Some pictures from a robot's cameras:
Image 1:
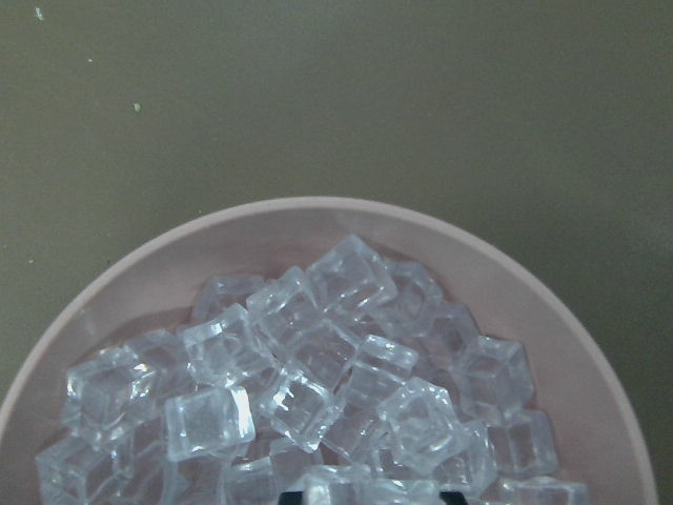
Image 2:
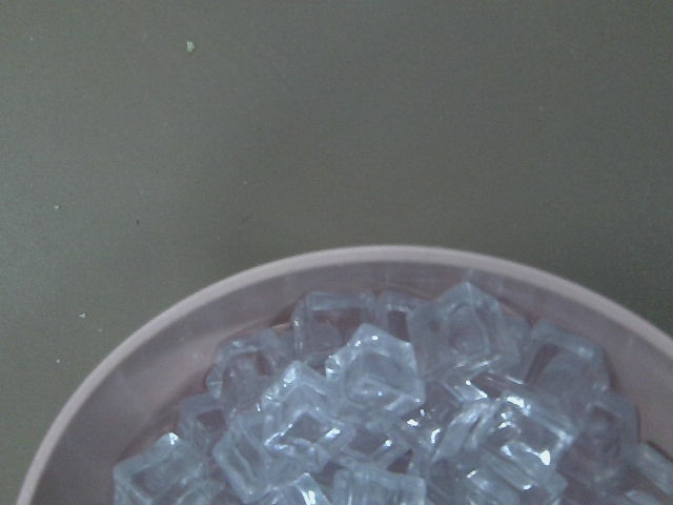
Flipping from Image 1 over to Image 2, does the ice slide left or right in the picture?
Right
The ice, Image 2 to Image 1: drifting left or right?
Left
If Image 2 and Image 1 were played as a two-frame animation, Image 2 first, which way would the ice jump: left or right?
Left
